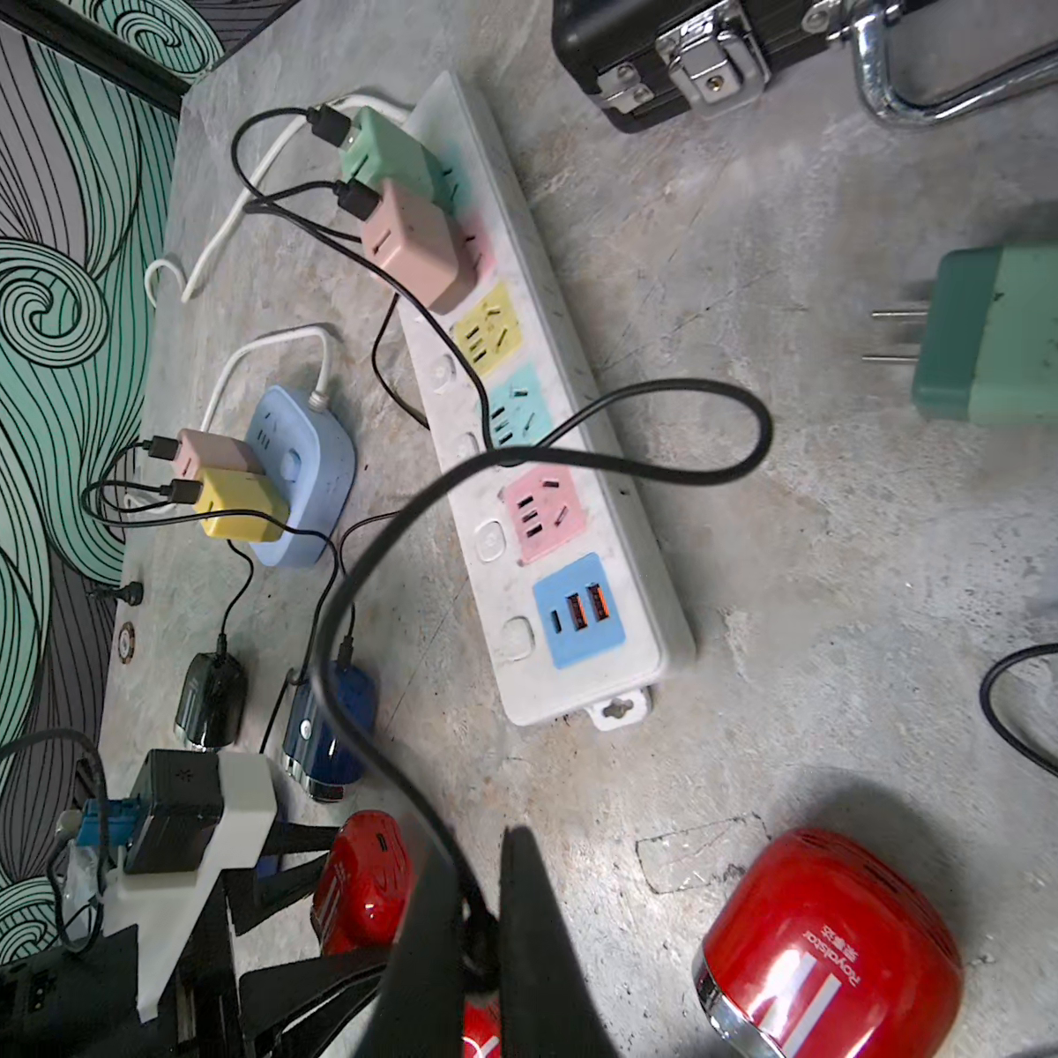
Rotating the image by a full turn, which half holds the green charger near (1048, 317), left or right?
right
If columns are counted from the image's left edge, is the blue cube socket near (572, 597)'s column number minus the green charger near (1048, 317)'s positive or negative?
negative
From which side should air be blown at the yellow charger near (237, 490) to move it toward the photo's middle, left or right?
left
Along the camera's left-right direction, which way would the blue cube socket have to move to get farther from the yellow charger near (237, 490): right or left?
right
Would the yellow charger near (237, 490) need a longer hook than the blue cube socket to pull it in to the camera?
yes
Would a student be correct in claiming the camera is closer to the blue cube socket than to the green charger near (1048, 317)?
no
